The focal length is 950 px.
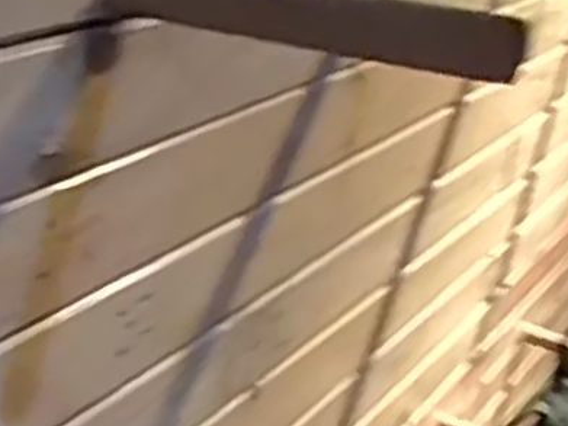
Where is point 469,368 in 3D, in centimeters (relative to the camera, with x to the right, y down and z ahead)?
(23.2, 19.7, 121.7)

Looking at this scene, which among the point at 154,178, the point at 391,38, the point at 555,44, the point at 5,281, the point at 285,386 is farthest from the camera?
the point at 555,44

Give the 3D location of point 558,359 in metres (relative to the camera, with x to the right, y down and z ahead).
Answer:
(0.382, 0.208, 1.375)

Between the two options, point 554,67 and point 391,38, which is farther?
point 554,67

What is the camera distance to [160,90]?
52.9 cm

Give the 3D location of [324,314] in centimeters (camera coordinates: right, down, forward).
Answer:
(3.3, 8.6, 80.2)

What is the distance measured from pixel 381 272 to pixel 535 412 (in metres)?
0.55

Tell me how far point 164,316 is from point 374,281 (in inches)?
13.20

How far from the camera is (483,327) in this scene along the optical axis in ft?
4.04

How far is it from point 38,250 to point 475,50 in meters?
0.24

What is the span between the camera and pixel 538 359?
1386 millimetres

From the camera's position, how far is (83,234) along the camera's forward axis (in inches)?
19.96

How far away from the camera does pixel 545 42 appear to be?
1.13m

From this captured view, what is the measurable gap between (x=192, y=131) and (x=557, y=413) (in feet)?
3.00

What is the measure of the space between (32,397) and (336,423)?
1.418ft

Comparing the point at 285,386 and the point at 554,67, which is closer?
the point at 285,386

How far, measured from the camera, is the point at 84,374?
1.745ft

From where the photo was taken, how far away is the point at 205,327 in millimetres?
621

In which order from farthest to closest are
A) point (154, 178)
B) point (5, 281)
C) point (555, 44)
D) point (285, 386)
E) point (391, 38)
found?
point (555, 44)
point (285, 386)
point (154, 178)
point (5, 281)
point (391, 38)

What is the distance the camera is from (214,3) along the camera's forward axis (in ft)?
1.50

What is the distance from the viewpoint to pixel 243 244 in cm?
64.4

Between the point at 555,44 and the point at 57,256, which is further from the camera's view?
the point at 555,44

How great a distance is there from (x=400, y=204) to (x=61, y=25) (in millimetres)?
482
